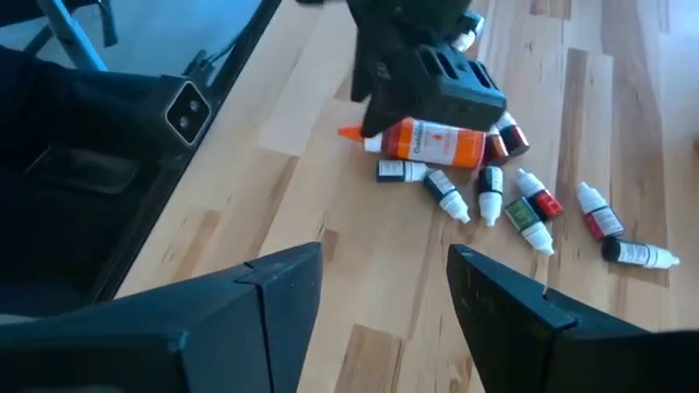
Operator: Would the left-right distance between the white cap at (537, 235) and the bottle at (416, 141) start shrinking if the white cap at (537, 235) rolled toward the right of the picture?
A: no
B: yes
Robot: A
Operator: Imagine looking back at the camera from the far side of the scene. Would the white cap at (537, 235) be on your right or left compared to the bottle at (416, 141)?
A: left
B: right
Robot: A
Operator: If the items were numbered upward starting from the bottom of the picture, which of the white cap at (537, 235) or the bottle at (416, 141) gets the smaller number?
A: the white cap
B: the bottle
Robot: A
